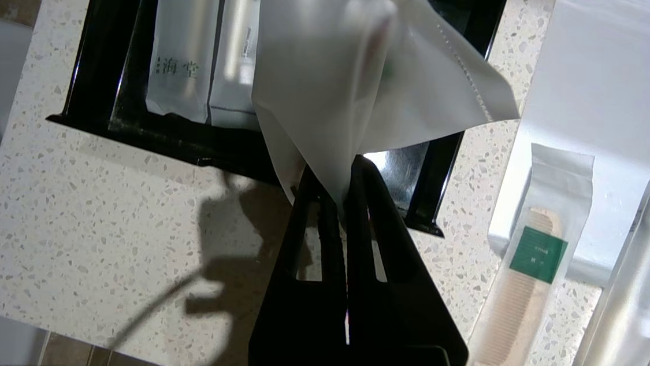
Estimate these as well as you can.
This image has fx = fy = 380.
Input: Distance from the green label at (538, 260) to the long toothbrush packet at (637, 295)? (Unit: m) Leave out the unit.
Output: 0.059
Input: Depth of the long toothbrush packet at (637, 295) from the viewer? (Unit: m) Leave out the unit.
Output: 0.233
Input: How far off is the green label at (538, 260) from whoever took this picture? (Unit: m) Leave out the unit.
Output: 0.238
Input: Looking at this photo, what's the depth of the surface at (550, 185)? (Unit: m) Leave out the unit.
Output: 0.241
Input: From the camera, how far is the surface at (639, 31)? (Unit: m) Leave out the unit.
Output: 0.372
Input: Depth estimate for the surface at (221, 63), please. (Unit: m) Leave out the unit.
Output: 0.212
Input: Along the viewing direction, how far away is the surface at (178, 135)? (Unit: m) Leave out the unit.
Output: 0.228
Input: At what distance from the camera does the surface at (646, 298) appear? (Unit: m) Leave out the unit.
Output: 0.232
